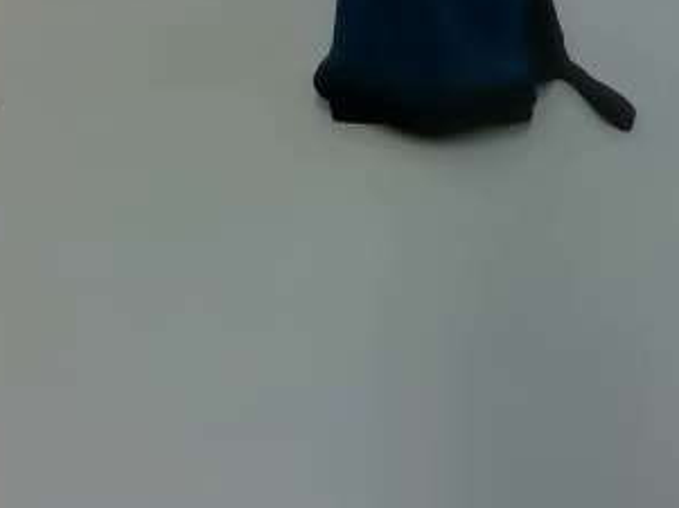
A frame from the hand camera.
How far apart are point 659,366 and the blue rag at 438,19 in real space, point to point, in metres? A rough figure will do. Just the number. 0.18
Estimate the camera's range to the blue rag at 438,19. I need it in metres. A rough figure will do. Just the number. 0.59
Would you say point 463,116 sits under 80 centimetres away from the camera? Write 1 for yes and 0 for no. 1
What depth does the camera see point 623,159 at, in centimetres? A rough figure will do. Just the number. 57
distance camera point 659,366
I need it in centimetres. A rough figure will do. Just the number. 52
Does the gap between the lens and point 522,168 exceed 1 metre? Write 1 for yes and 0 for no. 0
